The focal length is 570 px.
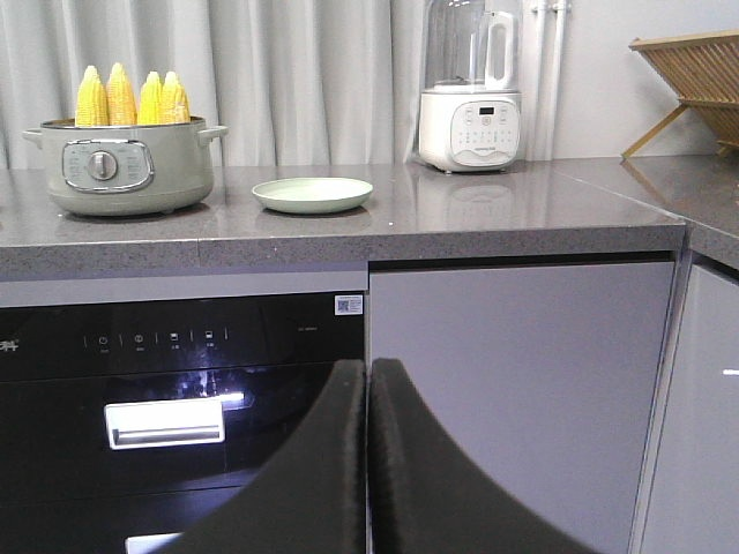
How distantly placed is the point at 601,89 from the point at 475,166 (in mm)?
446

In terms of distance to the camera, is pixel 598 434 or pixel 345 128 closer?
pixel 598 434

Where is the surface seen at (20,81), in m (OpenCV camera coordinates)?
(-0.759, -0.392, 1.249)

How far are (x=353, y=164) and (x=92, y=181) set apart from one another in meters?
0.697

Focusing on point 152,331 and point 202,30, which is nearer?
point 152,331

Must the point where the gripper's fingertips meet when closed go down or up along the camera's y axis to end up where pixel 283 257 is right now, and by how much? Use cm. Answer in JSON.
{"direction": "up", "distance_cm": 3.5}

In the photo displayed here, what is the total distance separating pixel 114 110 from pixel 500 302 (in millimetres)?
696

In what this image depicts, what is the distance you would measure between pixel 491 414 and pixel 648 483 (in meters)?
0.310

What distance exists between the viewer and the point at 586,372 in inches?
35.44

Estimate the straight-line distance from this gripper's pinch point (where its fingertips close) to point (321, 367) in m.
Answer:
0.749

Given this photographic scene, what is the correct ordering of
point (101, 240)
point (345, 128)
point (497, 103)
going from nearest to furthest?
point (101, 240), point (497, 103), point (345, 128)

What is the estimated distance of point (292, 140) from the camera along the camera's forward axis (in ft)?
4.509

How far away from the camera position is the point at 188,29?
1.254 meters

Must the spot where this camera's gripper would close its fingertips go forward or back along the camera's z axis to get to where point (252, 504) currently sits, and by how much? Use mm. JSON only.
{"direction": "back", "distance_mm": 53}

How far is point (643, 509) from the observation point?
3.242 feet

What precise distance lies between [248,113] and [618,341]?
933 millimetres

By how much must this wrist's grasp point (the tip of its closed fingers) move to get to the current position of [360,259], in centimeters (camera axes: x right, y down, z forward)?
(-1.3, -3.3, 67.0)

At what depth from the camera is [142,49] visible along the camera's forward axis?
4.117ft

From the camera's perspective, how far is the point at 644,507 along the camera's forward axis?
98.5 cm

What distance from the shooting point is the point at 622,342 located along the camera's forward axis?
89.0 centimetres

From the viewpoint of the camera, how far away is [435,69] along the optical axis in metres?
1.301

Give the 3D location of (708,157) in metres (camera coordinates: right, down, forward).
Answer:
(0.819, -0.253, 1.399)

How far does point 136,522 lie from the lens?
902 millimetres

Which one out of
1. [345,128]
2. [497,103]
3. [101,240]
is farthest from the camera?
[345,128]

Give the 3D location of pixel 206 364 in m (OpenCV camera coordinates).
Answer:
(-0.237, 0.149, 0.832)

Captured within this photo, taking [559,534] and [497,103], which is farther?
[497,103]

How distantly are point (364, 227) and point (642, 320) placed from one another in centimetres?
45.0
